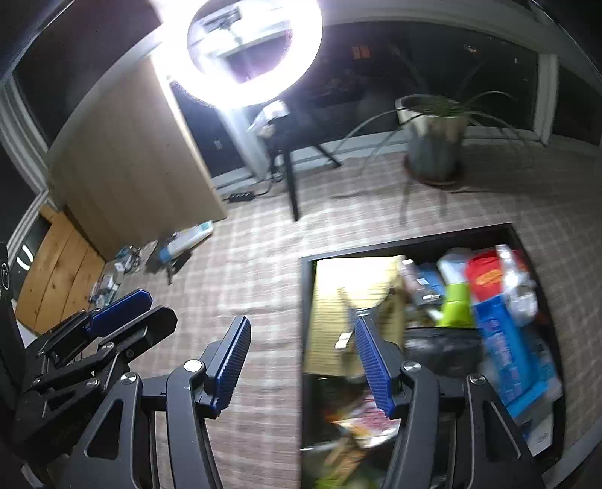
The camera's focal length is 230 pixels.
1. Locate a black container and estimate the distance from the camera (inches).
column 306, row 301, 10.7 in
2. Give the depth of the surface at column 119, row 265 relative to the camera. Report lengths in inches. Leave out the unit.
19.6
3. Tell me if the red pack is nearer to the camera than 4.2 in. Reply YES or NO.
NO
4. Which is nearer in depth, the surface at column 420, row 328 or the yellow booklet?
surface at column 420, row 328
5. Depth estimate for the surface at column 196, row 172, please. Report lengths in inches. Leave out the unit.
16.4
